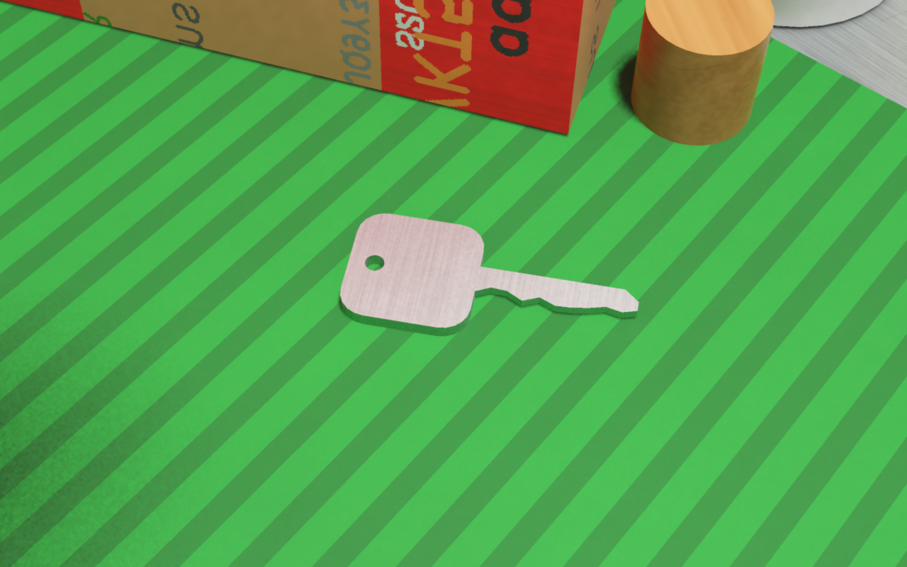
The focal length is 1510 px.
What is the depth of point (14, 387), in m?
0.292
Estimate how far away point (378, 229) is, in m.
0.314
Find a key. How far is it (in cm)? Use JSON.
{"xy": [448, 279], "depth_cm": 30.6}
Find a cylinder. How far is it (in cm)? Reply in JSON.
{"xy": [700, 66], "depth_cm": 31.4}
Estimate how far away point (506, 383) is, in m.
0.295
